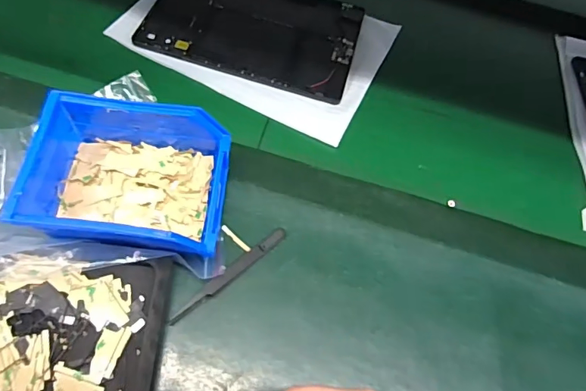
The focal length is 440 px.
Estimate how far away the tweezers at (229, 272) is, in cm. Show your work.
Opposite edges: (169, 323), (284, 230)
True size across the line of sight ≈ 11.9 cm
Apparent size = √((284 - 169)² + (323 - 230)²) = 148 px
Distance from the camera = focal length · true size / apparent size = 440 · 11.9 / 148 = 35.4 cm
